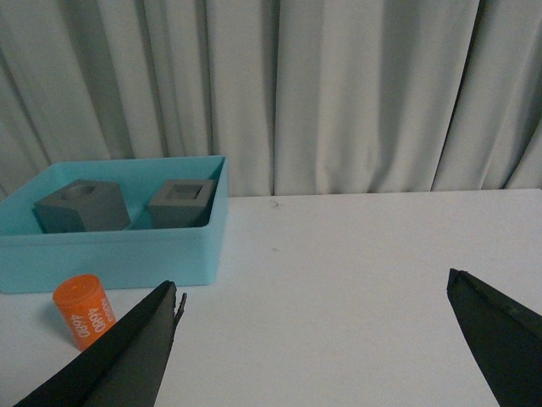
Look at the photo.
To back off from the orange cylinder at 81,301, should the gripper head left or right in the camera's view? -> right
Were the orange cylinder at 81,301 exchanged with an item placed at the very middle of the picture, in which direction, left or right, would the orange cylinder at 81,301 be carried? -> right
